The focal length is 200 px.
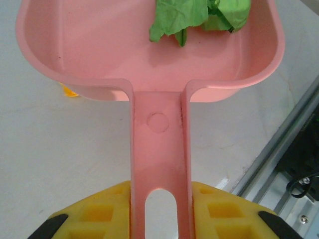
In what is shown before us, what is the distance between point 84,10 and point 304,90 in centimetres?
36.5

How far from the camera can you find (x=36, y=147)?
0.749 feet

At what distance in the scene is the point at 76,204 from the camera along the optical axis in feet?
0.236

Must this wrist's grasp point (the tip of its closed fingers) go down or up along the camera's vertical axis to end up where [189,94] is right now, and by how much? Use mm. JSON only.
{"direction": "up", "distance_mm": 45}

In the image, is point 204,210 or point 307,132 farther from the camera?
point 307,132

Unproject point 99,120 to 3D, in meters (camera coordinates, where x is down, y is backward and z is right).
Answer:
(0.001, -0.253, -0.078)

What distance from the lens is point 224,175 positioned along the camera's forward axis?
0.260m

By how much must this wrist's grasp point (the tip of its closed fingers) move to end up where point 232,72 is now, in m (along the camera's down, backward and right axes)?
(-0.067, -0.040, 0.048)

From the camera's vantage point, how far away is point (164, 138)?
0.086m

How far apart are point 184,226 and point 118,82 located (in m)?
0.064

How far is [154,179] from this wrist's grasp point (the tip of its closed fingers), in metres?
0.015

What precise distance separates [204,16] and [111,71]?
0.068 metres

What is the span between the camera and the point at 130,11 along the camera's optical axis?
0.141 meters

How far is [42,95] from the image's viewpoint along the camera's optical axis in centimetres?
24.8

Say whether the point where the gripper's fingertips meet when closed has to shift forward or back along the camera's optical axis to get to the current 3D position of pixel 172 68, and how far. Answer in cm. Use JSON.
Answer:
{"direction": "forward", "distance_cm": 4.1}

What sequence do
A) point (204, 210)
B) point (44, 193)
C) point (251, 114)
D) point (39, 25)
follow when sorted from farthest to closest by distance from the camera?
point (251, 114), point (44, 193), point (39, 25), point (204, 210)

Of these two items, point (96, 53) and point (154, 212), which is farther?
point (154, 212)

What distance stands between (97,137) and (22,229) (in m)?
0.119

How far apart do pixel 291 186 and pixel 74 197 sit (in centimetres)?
28.3

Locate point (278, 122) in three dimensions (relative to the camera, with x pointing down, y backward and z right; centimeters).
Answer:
(0.6, -30.5, 18.7)

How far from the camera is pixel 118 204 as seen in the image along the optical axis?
71 mm

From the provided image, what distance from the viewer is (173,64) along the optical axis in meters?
0.135

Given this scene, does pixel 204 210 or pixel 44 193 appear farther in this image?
pixel 44 193

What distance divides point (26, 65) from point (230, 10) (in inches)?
10.22

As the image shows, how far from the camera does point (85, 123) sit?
248 millimetres

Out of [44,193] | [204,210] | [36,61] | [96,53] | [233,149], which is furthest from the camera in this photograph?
[233,149]

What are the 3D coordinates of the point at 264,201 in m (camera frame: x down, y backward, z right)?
(0.110, -0.260, 0.139)
